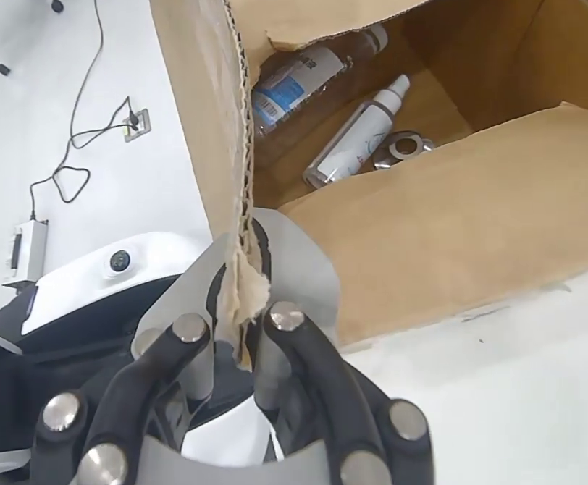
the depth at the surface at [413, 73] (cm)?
Maybe 37 centimeters.
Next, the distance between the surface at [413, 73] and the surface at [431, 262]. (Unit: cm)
27 centimeters
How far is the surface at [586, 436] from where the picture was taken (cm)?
It's about 27 centimeters away.
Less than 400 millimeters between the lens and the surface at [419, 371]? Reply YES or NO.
YES
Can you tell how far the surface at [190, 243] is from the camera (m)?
Roughly 0.71 meters from the viewpoint.
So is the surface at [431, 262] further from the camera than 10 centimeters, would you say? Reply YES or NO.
YES
